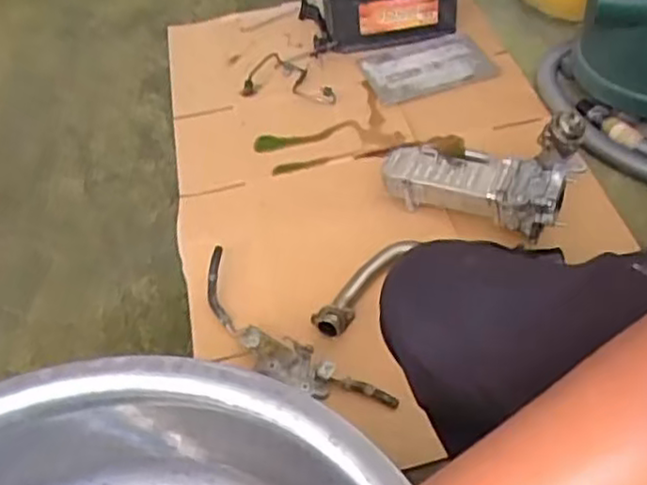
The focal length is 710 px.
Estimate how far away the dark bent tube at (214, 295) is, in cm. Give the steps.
Edge pixels: (217, 245), (231, 333)
Actual size ≈ 15.2 cm
Apparent size = √((231 - 217)² + (333 - 245)²) = 89 px
Distance = focal length × actual size / apparent size = 710 × 15.2 / 89 = 121.3 cm
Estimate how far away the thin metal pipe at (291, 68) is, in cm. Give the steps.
Edge pixels: (241, 89), (336, 97)
Actual size ≈ 22.1 cm
Apparent size = √((336 - 241)² + (97 - 89)²) = 95 px
Distance = focal length × actual size / apparent size = 710 × 22.1 / 95 = 165.2 cm
